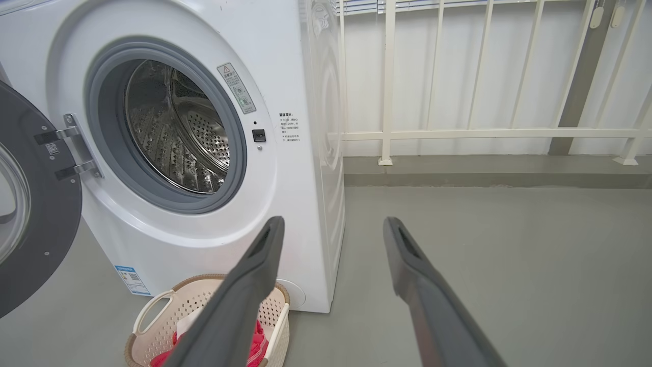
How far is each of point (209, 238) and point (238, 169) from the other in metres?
0.202

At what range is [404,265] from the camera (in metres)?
0.083

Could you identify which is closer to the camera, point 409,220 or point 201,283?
point 201,283

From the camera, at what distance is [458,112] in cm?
126.0

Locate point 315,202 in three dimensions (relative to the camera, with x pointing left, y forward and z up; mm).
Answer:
(19, 462, 4)

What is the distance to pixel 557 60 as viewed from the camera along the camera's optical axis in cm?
110.2

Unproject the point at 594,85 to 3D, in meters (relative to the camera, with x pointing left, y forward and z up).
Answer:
(-1.324, 1.141, 0.588)

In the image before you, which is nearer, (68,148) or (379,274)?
(68,148)

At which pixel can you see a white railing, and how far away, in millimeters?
[484, 133], 1212 millimeters

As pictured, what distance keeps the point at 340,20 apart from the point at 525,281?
50.38 inches

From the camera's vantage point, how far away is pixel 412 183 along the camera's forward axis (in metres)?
1.241

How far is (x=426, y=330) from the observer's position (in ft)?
0.217

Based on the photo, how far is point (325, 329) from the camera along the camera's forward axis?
0.604m

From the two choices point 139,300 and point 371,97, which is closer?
point 139,300

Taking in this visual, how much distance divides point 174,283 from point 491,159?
149.3cm

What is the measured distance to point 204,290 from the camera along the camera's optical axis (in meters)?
0.607

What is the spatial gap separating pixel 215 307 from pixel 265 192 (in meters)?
0.432

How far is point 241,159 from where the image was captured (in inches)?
18.13
